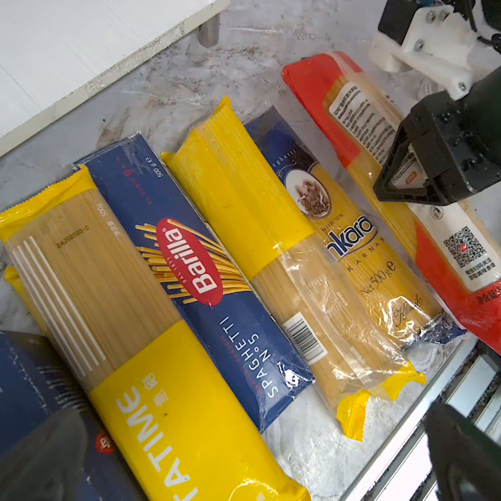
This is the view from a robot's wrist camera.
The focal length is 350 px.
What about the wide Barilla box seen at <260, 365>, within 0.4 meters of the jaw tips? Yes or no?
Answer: yes
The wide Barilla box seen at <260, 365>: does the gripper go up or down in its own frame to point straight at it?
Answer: down
